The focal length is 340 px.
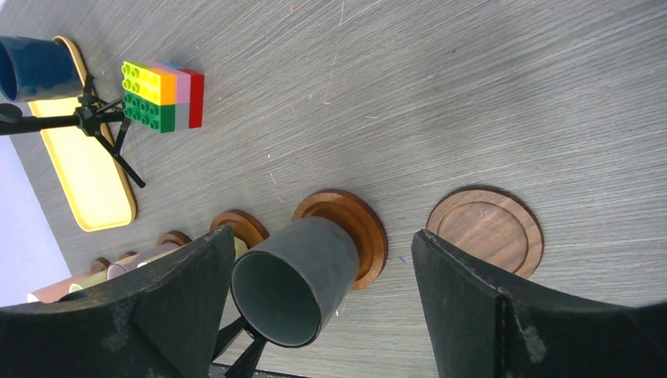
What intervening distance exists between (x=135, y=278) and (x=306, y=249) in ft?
0.653

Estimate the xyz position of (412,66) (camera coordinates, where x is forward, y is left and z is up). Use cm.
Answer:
(27.4, -6.7, 10.2)

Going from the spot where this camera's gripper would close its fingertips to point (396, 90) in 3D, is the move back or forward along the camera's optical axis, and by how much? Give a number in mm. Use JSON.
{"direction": "forward", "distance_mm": 137}

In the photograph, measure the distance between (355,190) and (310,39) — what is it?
0.481ft

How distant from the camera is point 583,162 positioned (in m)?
0.232

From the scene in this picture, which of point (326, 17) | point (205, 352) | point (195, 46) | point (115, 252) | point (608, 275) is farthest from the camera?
point (115, 252)

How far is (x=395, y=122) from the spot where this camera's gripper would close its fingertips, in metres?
0.175

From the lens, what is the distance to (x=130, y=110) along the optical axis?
1.284ft

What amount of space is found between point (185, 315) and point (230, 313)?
0.414 meters

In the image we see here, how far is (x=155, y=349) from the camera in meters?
0.082

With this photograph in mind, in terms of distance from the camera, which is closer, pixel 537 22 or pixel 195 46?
pixel 537 22

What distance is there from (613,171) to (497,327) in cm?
22.0

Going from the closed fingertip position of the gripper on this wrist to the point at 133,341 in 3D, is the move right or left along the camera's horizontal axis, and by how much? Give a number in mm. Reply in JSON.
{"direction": "left", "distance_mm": 39}

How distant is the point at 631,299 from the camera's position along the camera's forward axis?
0.787ft

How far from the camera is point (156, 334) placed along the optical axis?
0.082 m

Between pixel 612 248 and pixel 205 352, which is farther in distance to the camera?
pixel 612 248

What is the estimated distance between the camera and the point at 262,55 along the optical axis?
0.346 m

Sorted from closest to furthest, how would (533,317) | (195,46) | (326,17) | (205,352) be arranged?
1. (533,317)
2. (205,352)
3. (326,17)
4. (195,46)

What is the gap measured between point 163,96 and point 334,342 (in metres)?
0.340

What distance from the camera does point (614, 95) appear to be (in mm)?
214

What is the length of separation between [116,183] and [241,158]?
30.2 centimetres

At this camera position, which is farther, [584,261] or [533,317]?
[584,261]

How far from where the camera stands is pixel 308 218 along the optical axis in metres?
0.340

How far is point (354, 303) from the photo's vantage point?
0.374m

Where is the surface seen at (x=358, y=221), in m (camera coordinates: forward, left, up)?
(0.326, -0.028, -0.027)

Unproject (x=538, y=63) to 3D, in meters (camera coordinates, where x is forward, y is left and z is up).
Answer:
(0.230, -0.143, 0.089)

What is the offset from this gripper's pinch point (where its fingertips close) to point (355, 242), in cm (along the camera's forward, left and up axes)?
(17.8, -2.8, -2.9)
